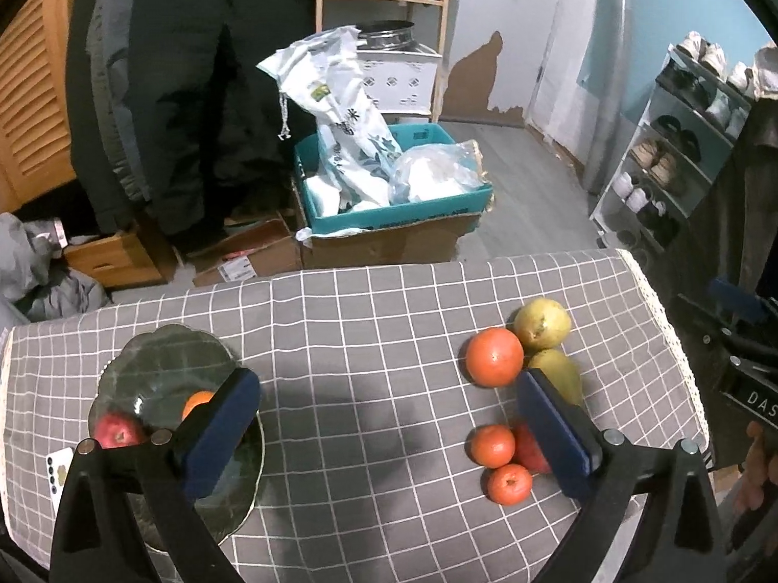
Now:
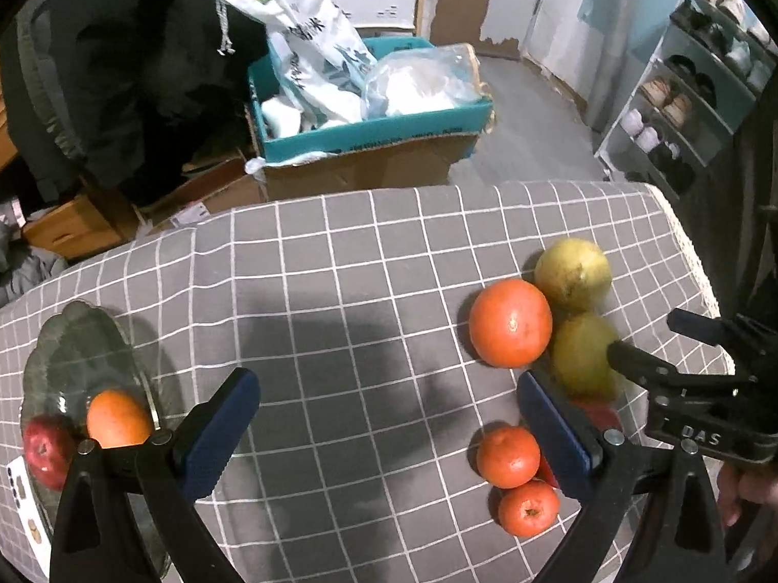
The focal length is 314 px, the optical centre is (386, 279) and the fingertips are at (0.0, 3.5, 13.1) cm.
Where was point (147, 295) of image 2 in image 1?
[229, 327]
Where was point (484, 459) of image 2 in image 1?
[476, 447]
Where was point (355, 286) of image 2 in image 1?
[389, 330]
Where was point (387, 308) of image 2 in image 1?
[411, 346]
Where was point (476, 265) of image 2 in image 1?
[472, 319]
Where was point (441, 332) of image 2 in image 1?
[447, 363]
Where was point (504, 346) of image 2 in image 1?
[489, 372]
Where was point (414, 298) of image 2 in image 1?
[429, 340]
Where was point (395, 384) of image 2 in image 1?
[415, 396]
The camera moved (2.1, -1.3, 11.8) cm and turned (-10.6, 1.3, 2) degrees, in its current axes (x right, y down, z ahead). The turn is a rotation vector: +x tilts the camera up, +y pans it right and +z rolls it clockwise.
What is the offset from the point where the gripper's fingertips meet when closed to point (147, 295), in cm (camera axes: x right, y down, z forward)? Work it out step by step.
Same point in image 1: (229, 327)
Lens distortion: too large to triangulate
Depth ≈ 21.7 cm
Right of the camera ≈ -21.1 cm
Down from the camera ≈ 1.4 cm
From the fingertips = (right, down, depth) - fingertips = (-21.1, 1.4, 21.7) - (0.0, 3.5, 13.1) = (-21.1, -2.1, 8.6) cm
Would the fingertips close on that exact spot? no
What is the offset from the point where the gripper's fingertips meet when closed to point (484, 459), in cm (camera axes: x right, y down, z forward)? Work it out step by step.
Same point in image 1: (476, 447)
Lens distortion: large, but it mostly cancels out here
Corrected for the turn = (476, 447) rotated by (10.6, -1.3, -2) degrees = (466, 375)
Parallax in y = 375 - 459 = -84 px
Pixels from centre = 375 - 279 = 96 px
Depth = (focal length * move down - pixels from centre * move ahead) / parallax = (314 * (-1.3) - 96 * 11.8) / (-84) = (-408.2 - 1132.8) / (-84) = -1541 / (-84) = 18.3 cm
Right of the camera ≈ 6.7 cm
Down from the camera ≈ 12.4 cm
From the fingertips = (right, down, depth) - fingertips = (6.7, 12.4, 18.3) - (0.0, 3.5, 13.1) = (6.7, 8.9, 5.2) cm
Would the fingertips close on that exact spot? no
